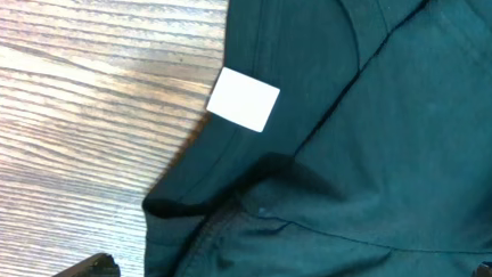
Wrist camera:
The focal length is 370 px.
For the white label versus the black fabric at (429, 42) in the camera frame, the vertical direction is down.
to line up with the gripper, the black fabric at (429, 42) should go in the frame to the left.
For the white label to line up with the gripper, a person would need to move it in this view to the right.
